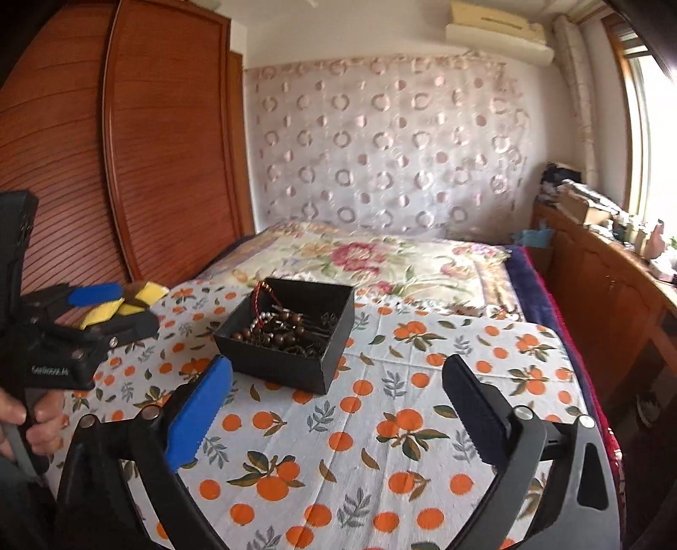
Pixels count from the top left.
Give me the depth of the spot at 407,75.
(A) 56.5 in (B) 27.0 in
A

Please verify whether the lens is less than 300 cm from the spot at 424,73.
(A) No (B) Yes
B

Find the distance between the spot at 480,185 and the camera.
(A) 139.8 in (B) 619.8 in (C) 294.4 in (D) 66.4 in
D

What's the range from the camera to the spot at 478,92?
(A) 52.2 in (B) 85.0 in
A

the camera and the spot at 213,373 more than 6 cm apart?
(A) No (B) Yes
B

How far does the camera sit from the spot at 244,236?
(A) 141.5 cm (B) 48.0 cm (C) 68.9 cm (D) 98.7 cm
A

